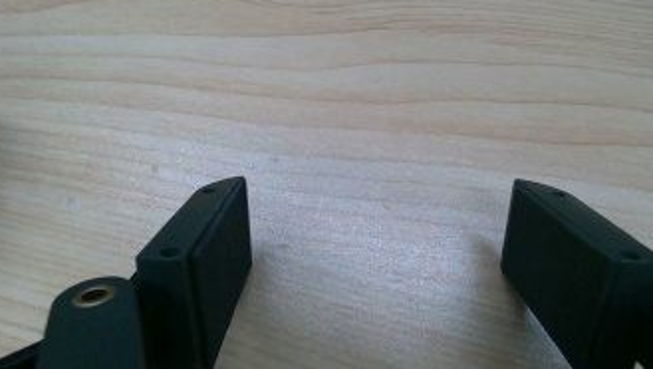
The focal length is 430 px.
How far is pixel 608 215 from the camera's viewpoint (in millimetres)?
109

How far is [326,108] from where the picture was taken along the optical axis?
0.13 m

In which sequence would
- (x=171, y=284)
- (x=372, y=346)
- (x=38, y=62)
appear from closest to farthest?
(x=171, y=284), (x=372, y=346), (x=38, y=62)

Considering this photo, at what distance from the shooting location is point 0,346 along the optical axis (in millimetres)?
96

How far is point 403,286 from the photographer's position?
0.10 metres

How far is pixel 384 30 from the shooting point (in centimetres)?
14.5

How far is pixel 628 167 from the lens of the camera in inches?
4.59

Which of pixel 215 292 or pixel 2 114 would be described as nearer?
pixel 215 292

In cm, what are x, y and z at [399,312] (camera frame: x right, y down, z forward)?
(1.7, 2.9, 9.7)

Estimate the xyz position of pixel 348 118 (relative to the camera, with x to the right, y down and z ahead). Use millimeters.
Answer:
(7, -19, 127)

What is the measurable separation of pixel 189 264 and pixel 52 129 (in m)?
0.09

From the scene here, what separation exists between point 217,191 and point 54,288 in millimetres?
52

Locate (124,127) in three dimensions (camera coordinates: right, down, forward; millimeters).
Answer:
(-58, -16, 127)

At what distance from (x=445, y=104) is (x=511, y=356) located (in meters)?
0.07

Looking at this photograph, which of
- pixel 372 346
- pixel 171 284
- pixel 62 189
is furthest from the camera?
pixel 62 189

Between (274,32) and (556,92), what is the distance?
92 millimetres

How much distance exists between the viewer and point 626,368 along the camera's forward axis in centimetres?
6.4

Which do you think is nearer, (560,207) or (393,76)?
(560,207)

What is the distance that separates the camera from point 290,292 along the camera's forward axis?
10.0 centimetres

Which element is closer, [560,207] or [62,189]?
[560,207]

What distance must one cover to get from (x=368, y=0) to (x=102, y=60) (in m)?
0.09

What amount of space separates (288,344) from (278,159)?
0.05 metres

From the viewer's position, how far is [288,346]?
9.4 cm
